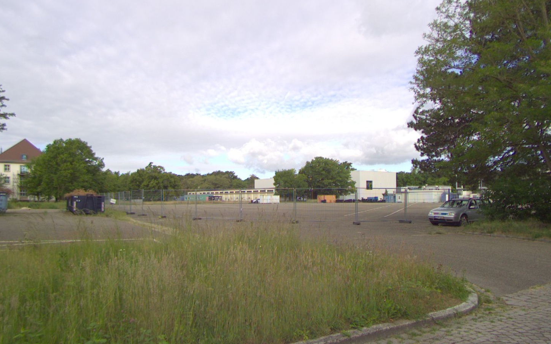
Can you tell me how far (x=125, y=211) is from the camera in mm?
31080

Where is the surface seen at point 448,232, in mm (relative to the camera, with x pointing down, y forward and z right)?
(2438, 15897, 7100)

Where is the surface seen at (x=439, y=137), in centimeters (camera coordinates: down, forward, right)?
(-205, 2414, 1009)

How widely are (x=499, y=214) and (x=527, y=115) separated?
5.91 m

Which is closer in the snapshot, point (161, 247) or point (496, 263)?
point (161, 247)

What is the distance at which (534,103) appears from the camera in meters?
15.8

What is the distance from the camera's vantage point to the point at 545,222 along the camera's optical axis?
53.3 feet

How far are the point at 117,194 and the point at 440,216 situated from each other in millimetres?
30682

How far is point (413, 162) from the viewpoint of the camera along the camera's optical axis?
25.5 metres

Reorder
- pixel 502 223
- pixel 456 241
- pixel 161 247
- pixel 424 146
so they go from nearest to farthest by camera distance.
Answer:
1. pixel 161 247
2. pixel 456 241
3. pixel 502 223
4. pixel 424 146

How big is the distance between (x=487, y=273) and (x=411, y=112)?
64.2 ft

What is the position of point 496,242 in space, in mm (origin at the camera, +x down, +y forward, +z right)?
(2209, 12515, 7089)

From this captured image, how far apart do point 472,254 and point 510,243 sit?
3257 millimetres

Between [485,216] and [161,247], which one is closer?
[161,247]

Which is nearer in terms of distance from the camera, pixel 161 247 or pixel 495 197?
pixel 161 247

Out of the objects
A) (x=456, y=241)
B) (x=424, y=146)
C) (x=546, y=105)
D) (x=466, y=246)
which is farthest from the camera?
(x=424, y=146)

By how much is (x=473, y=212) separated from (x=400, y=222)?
3.44 m

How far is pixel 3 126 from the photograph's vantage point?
74.8 m

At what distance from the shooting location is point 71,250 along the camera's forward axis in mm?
6280

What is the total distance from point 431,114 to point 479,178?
8.86 metres

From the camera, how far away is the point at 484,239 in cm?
1343

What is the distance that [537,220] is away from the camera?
16406 mm

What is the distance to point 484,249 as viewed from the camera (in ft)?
35.1
